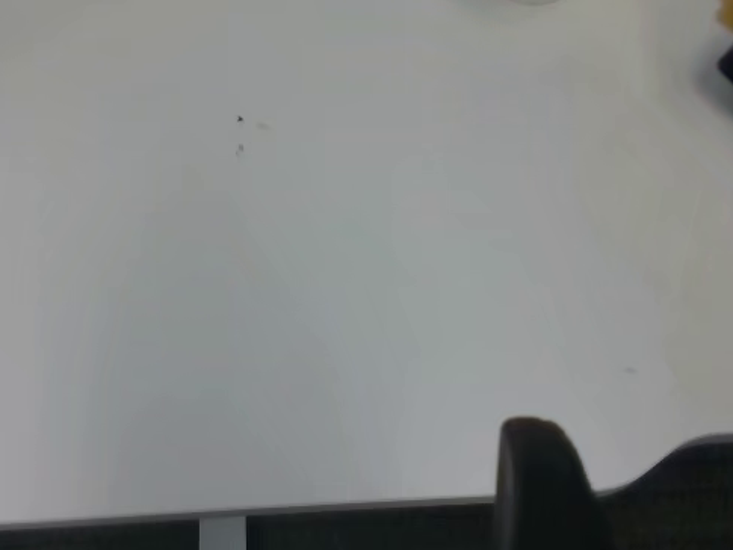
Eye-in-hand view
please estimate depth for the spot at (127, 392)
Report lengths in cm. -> 48.2 cm
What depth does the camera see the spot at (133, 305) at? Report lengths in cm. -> 50.4 cm
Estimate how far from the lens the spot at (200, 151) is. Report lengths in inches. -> 21.6 in
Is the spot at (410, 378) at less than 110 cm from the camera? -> yes
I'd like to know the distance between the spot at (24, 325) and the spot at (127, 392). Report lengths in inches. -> 2.8 in
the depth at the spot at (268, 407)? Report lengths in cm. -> 48.0 cm
